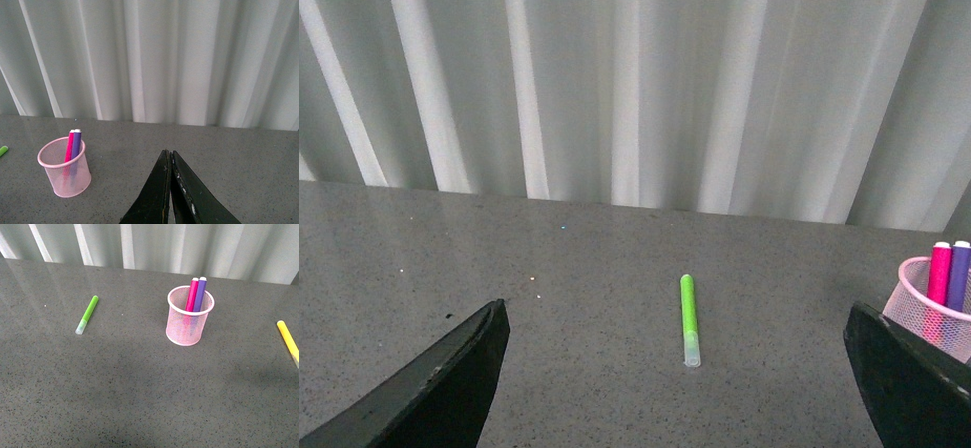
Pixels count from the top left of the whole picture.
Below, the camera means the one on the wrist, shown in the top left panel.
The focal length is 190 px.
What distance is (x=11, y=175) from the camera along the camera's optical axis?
452 millimetres

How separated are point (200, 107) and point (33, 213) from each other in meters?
0.513

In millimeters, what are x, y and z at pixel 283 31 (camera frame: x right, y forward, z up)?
(346, 477, 215)

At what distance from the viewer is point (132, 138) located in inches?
22.67

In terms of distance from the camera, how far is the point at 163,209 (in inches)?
2.41

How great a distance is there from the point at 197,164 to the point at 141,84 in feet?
0.953

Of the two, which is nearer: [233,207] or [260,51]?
[233,207]

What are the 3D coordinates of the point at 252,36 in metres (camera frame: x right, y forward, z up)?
(0.272, 0.487, 0.206)

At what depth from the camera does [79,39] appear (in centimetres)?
55.7

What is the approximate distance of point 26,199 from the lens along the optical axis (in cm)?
39.0

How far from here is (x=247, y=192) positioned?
0.393 meters

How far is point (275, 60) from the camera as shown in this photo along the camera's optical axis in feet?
1.703

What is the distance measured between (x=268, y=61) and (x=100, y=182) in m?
0.548

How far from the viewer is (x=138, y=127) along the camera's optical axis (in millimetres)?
630

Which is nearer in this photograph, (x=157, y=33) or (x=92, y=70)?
(x=157, y=33)

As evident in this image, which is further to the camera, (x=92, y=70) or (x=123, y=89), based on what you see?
(x=123, y=89)

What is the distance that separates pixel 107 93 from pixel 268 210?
0.526 meters

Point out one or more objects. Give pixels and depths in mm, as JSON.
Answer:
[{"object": "cup", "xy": [65, 172], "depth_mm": 353}]
